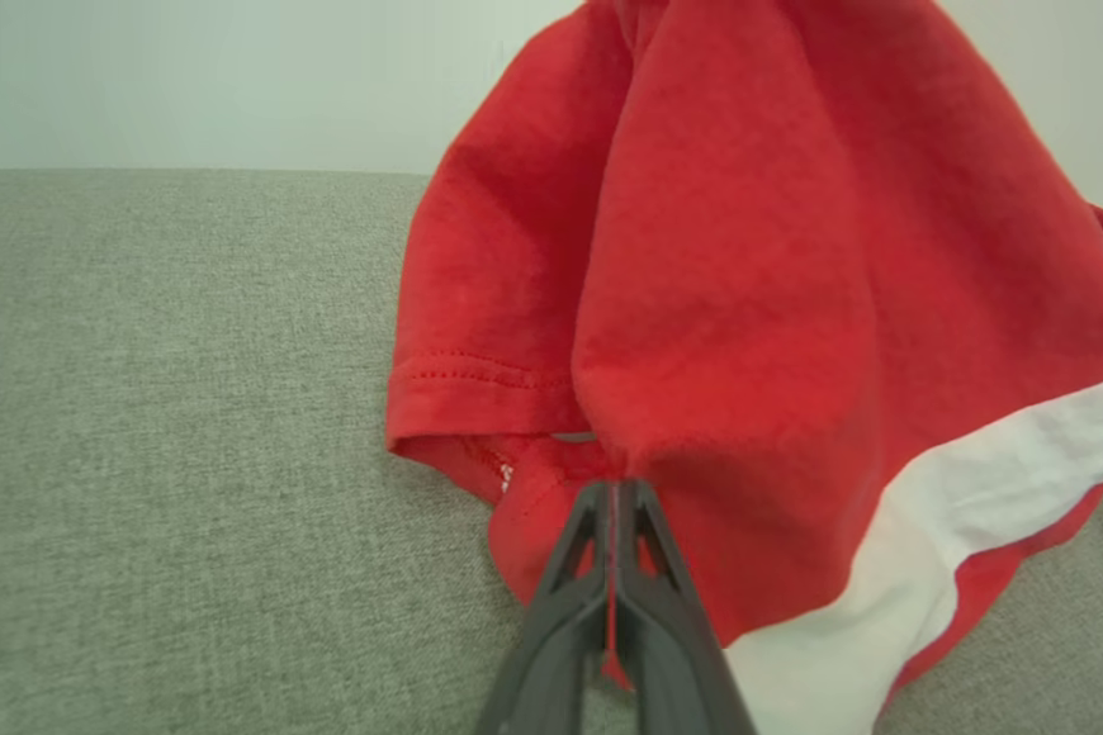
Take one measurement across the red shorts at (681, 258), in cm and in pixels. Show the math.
Actual size ≈ 18.8 cm
Opposite edges: (491, 91), (1023, 561)
Size in pixels = √((1023 - 491)² + (561 - 91)²) = 710 px
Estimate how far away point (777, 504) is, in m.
0.119
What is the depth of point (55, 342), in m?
0.169
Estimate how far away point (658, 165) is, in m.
0.123
